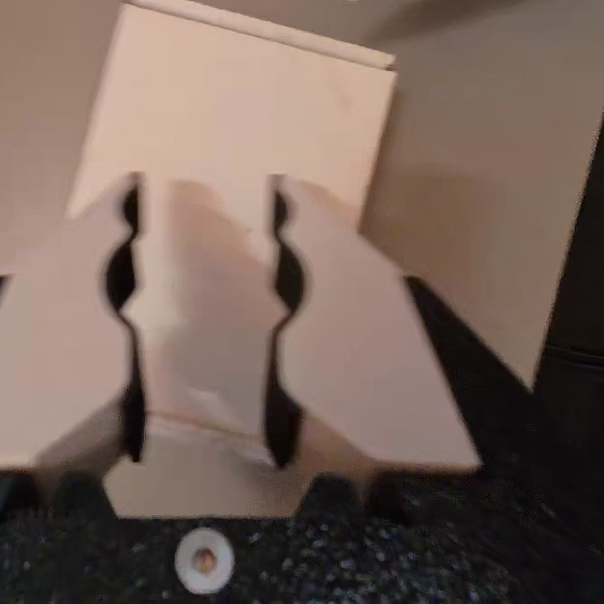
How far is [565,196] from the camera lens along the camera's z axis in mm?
249

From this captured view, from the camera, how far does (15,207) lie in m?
0.207

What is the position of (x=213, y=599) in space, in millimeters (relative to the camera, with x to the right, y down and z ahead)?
(-10, 29, 52)

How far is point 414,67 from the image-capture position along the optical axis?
0.231 metres

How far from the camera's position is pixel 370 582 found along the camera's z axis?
5.6 centimetres

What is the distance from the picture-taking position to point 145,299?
17.0cm

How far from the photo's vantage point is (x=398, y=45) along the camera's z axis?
0.229 metres

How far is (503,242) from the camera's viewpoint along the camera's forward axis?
0.246 metres

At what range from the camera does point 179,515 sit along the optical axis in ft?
0.770

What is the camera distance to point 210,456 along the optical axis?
234mm

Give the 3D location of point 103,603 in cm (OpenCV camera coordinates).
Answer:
(-2.0, 2.9, 4.9)
